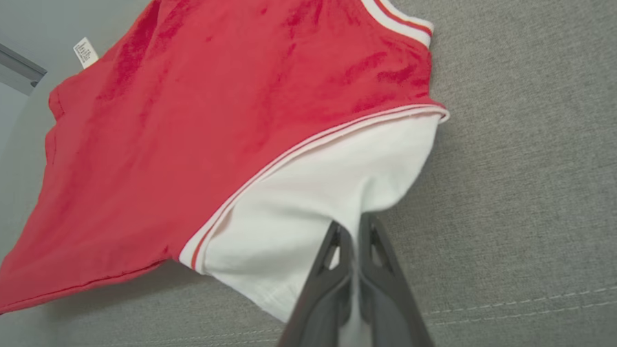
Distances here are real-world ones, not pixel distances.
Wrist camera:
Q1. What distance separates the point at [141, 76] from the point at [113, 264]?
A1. 18.7 cm

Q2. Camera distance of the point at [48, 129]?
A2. 47.9 cm

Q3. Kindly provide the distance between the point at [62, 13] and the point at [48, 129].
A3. 67.7 cm

